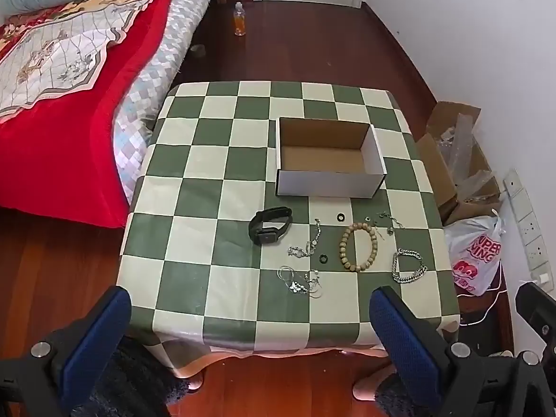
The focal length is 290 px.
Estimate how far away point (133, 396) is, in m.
0.296
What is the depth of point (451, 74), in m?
1.019
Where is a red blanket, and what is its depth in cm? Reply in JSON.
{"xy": [47, 160], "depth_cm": 57.8}
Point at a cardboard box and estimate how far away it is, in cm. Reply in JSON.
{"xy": [321, 156], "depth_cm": 53.7}
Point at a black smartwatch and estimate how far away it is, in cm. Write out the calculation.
Position in the image: (260, 235)
Endpoints: (267, 209), (273, 243)
Size in pixels = √((273 − 267)² + (243 − 209)²) = 35 px
True size ≈ 5.6 cm
Depth = focal length × true size / size in pixels = 290 × 5.6 / 35 = 46.4 cm
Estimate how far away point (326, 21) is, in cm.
180.1
